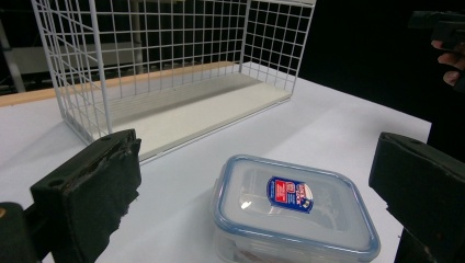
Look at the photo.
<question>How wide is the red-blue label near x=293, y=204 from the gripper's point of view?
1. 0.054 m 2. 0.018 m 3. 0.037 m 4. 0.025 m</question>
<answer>3. 0.037 m</answer>
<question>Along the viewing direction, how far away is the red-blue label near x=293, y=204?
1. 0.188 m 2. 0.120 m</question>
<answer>1. 0.188 m</answer>
